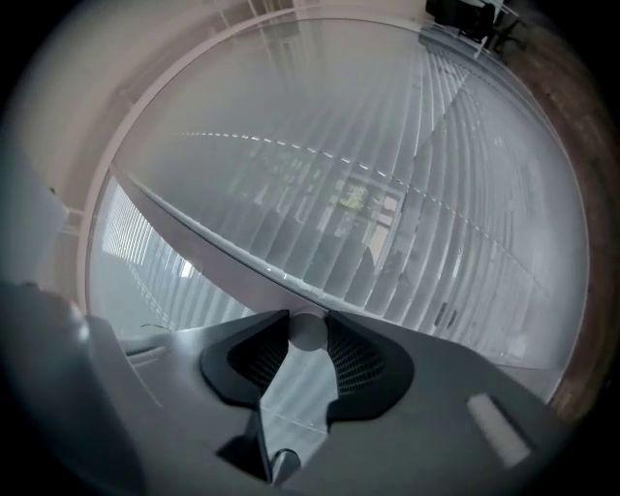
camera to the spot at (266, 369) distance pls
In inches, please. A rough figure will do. 3
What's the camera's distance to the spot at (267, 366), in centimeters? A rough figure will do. 7
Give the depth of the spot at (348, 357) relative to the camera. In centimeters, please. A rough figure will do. 7
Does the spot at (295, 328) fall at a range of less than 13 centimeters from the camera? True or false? True
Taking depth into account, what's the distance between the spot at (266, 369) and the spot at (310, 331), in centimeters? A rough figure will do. 4
